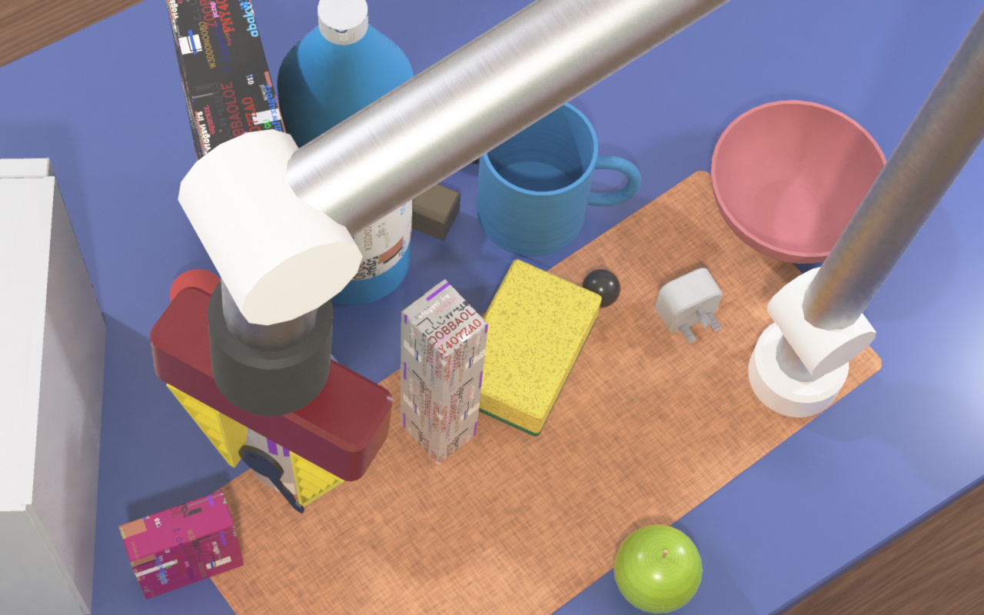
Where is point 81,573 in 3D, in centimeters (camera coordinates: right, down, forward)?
(-27.3, 17.7, 115.6)

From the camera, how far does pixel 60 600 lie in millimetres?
1145

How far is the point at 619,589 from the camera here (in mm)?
1188

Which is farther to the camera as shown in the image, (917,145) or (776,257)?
(776,257)

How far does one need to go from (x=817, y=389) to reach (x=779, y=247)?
5.33 inches

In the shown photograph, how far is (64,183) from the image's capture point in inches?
52.66

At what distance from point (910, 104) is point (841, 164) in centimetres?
10.3

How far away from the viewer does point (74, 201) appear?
1.33 m

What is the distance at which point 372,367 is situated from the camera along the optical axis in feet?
4.21

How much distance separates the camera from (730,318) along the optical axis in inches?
51.70

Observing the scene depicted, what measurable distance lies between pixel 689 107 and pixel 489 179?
219mm

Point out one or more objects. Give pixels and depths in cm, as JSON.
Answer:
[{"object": "block", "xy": [435, 211], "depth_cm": 130.9}]

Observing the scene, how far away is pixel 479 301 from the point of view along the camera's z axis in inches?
51.59

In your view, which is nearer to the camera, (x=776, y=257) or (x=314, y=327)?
(x=314, y=327)

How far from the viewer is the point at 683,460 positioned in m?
1.26

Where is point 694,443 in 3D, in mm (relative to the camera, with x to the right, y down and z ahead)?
(148, 99, 1266)

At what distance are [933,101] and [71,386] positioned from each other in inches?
22.47

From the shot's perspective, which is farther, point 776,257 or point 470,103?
point 776,257
